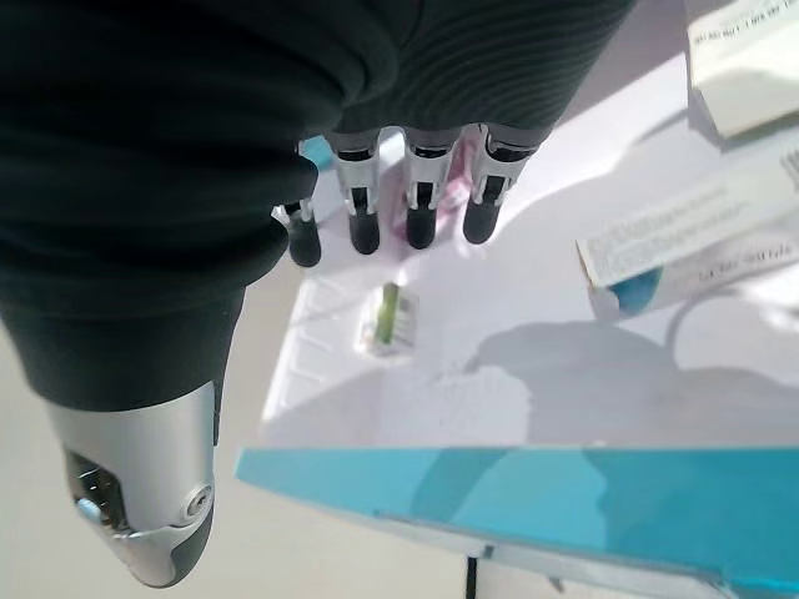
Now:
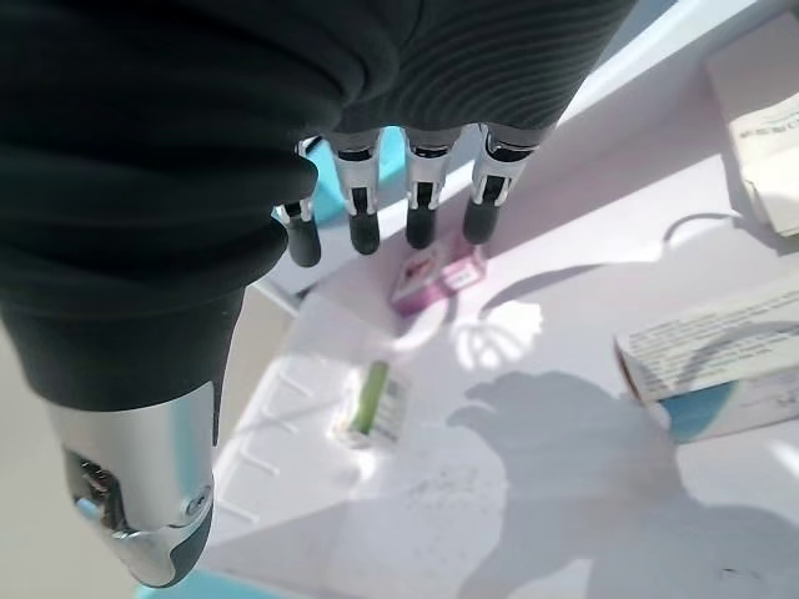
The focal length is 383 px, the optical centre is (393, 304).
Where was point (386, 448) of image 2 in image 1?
[405, 352]
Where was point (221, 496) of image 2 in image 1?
[282, 401]
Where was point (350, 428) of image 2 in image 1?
[374, 340]
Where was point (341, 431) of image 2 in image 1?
[367, 343]
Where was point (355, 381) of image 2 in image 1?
[372, 302]
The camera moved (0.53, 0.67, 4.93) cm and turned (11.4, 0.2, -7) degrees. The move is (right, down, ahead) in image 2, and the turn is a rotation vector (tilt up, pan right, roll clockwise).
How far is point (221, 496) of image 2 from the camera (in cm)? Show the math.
Match in image 1: (282, 401)
Lens distortion: small
Corrected for the turn = (282, 401) rotated by (-11.4, -0.2, 7) degrees = (256, 472)
Shift in x = 256 - 221 = 35 px
Pixels from centre = 256 - 393 = -137 px
Depth = (focal length * move right - pixels from centre * move ahead) / shift = (383 * 0.53 - (-137) * 4.93) / 35 = (202.99 - (-675.41)) / 35 = 878.4 / 35 = 25.1 cm
